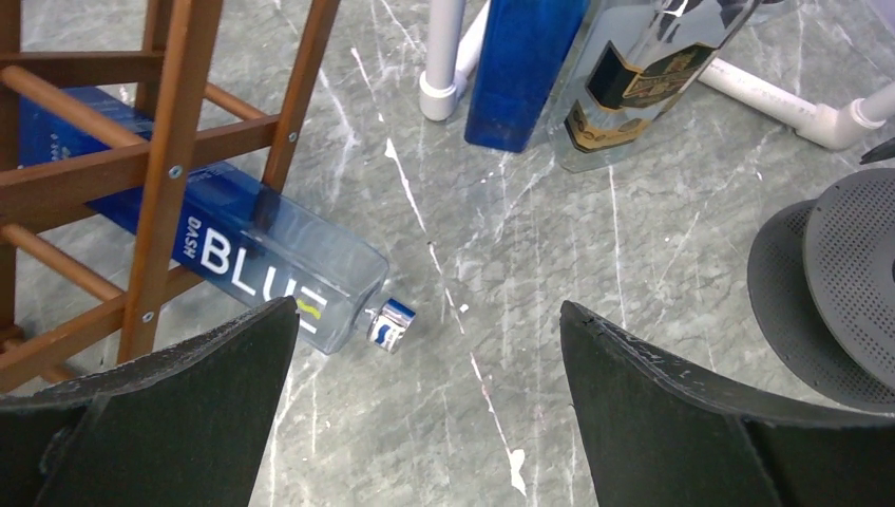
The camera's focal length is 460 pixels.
Q1. To increase the gap between the grey disc seen at x=850, y=232 and the bottle seen at x=653, y=42 by moving only the grey disc seen at x=850, y=232, do I sweep it right or left in the image?
A1. right

Q2. To correct an aim that landed on the grey disc seen at x=850, y=232 when the bottle seen at x=653, y=42 was the target, which way in the image should it move, right or left?
A2. left

